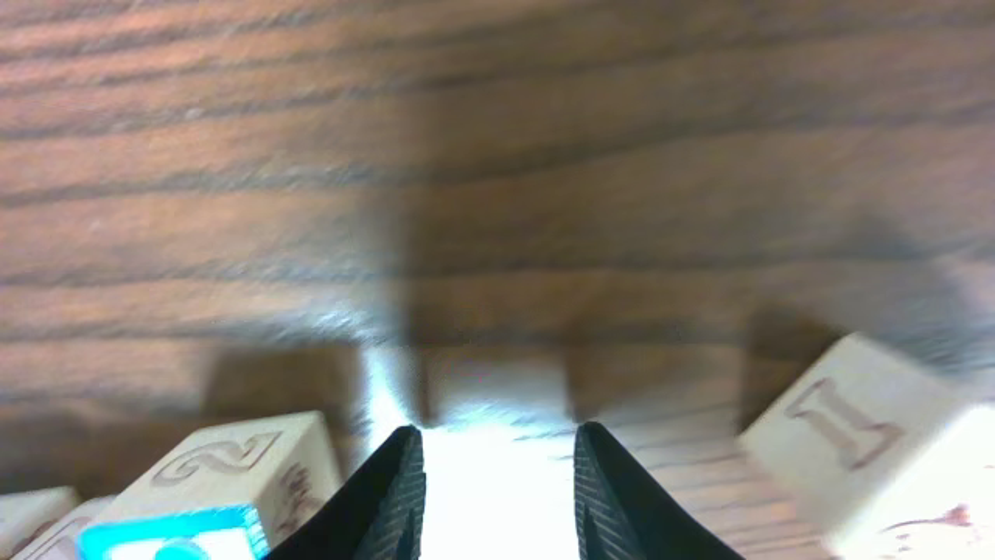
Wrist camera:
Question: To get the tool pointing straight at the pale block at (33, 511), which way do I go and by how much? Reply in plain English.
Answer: Go 9.6 centimeters left and 1.7 centimeters down.

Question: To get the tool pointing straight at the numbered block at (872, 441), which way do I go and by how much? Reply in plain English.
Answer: Go 5.9 centimeters right and 1.6 centimeters up.

